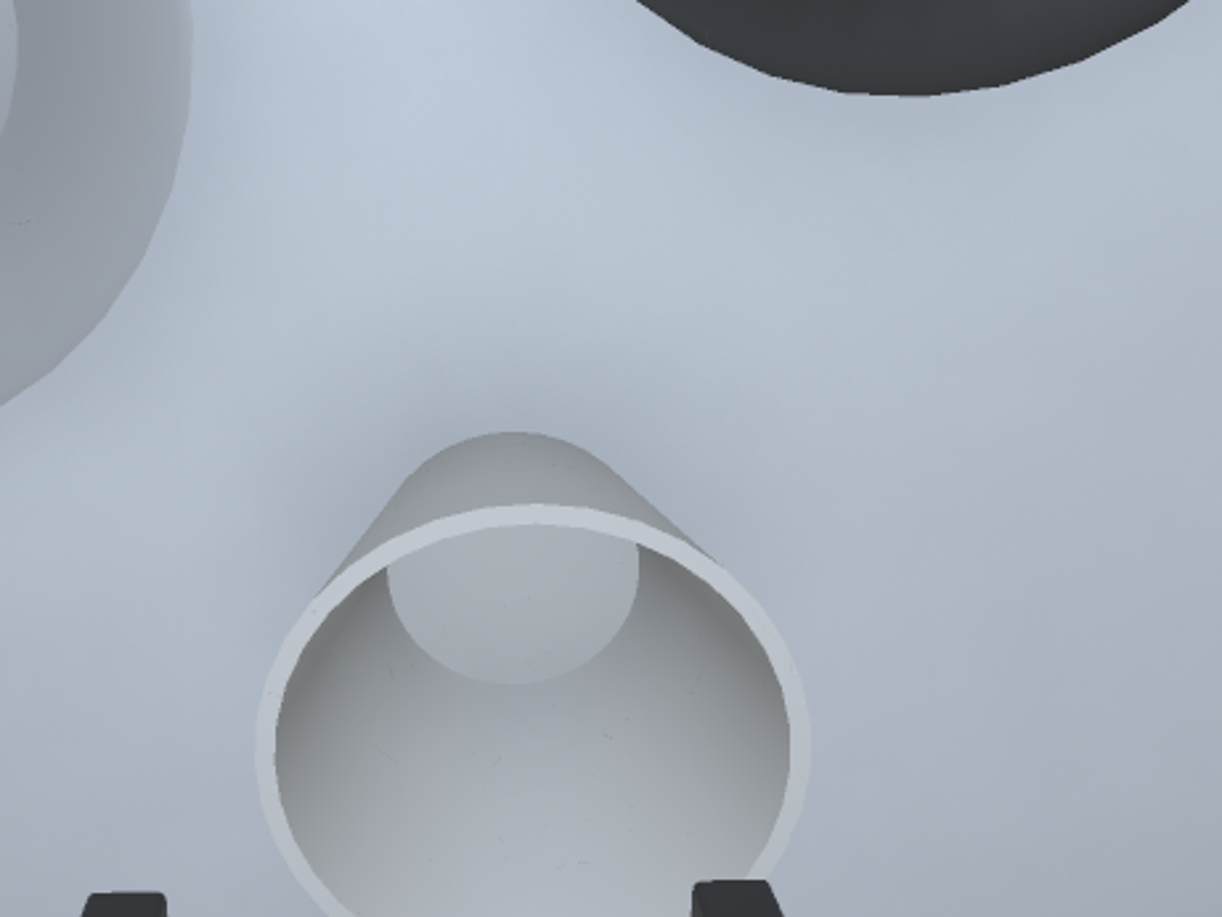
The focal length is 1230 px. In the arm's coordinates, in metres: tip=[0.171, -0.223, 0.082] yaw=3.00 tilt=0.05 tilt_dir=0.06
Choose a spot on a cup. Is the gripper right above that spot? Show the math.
Cup: pixel (528, 714)
Where the gripper would land: (444, 576)
Gap right in the image ≈ 0.017 m
Gap up in the image ≈ -0.027 m
Image right, in the arm's axes = (cos(yaw), sin(yaw)) = (cos(3.00), sin(3.00)) = (-0.990, 0.141)
Image up, in the arm's axes = (-sin(yaw), cos(yaw)) = (-0.141, -0.990)
Move = gap right × image right + gap up × image up = 0.017 × (-0.990, 0.141) + (-0.027) × (-0.141, -0.990) = (-0.013, 0.029) m
New position = tip + move = (0.171, -0.223) + (-0.013, 0.029) = (0.158, -0.194) m
Length of the move = √((-0.013)² + 0.029²) = 0.032 m
Lined up (within 0.02 m)? 0.032 ≥ 0.02, so no
